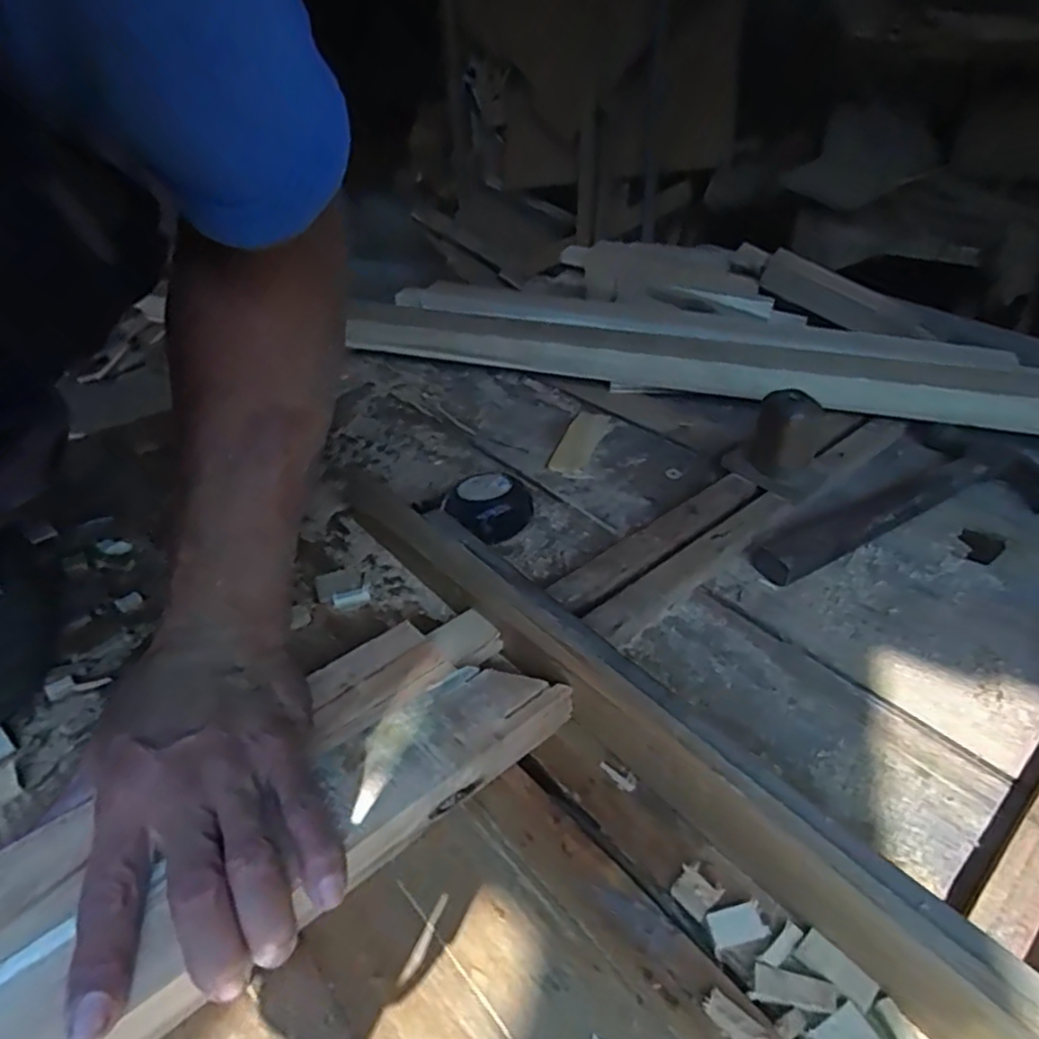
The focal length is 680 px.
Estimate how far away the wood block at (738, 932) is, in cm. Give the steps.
Endpoints: (711, 940), (769, 925)
True span ~ 2.6 cm
Span in pixels = sqrt((769 - 711)**2 + (940 - 925)**2) = 60 px
Distance = focal length * true span / span in pixels = 680 * 2.6 / 60 = 29.5 cm
